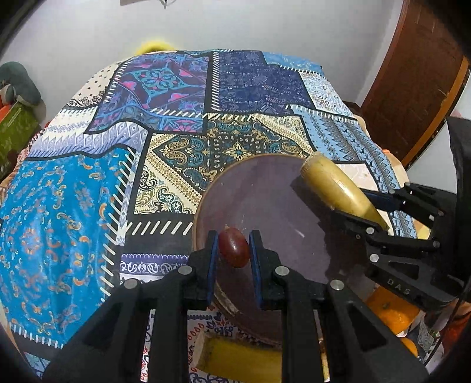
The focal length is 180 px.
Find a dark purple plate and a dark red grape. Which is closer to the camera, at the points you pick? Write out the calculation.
Dark purple plate: at (264, 200), depth: about 17.8 cm
Dark red grape: at (233, 247), depth: about 10.8 cm
Comparison: 10.8 < 17.8
Closer: dark red grape
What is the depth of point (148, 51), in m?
0.728
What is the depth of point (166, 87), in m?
0.267
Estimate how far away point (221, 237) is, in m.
0.116
